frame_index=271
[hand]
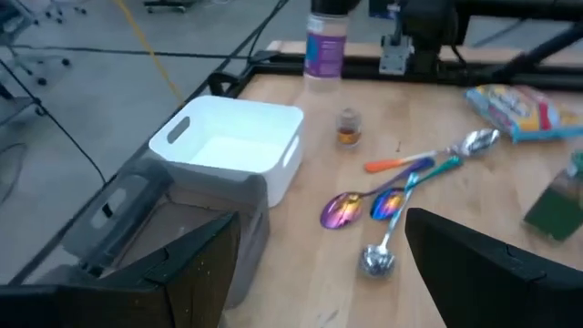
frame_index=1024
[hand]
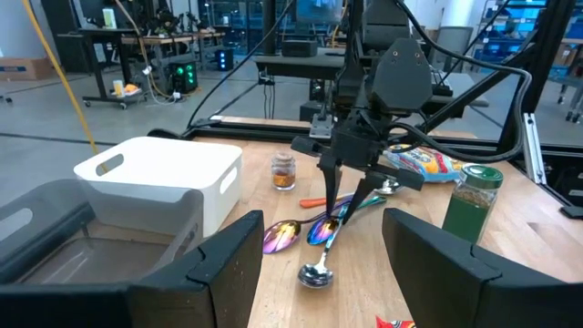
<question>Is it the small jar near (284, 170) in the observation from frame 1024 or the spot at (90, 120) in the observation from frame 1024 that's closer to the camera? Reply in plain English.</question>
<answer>Looks like the small jar near (284, 170) in the observation from frame 1024.</answer>
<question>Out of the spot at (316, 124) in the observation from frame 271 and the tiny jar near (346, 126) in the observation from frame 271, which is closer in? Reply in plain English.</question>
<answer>The tiny jar near (346, 126) in the observation from frame 271, by the look of it.</answer>
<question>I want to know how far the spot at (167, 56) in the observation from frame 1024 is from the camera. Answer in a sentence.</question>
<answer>It's about 184.4 in away.</answer>
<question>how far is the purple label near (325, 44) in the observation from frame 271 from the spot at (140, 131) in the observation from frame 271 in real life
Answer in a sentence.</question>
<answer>It comes to 82.7 in.</answer>
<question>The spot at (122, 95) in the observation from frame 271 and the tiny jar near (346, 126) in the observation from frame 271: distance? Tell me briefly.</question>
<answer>About 103.0 in.</answer>
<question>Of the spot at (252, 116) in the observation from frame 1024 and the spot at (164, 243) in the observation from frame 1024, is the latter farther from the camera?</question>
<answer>No</answer>
